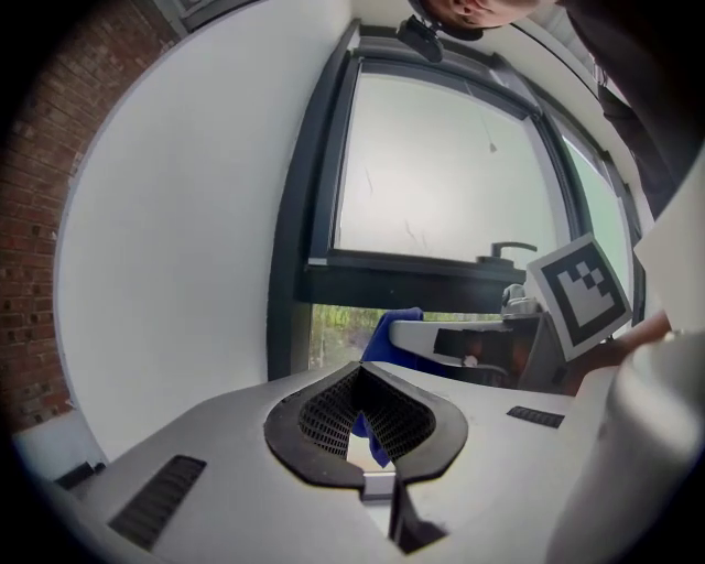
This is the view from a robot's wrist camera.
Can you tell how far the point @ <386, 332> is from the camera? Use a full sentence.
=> Measured from the camera, the point @ <386, 332> is 16 centimeters away.
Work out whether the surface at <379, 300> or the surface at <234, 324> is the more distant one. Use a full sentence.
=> When the surface at <379, 300> and the surface at <234, 324> are compared by camera distance, the farther is the surface at <379, 300>.
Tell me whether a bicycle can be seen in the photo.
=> No, there isn't one.
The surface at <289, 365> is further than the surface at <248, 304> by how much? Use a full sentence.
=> The depth of the surface at <289, 365> minus the depth of the surface at <248, 304> comes out to 4 centimeters.
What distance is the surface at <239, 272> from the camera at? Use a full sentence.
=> The picture puts the surface at <239, 272> at a depth of 18 centimeters.
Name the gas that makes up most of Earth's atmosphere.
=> Nitrogen
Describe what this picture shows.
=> A fisheye view from a gripper shows its pale body and black mesh-lined jaws in front of a dark-framed frosted window, with a white wall and brickwork on the left, a black-and-white square marker on the right, and part of a person at the top.
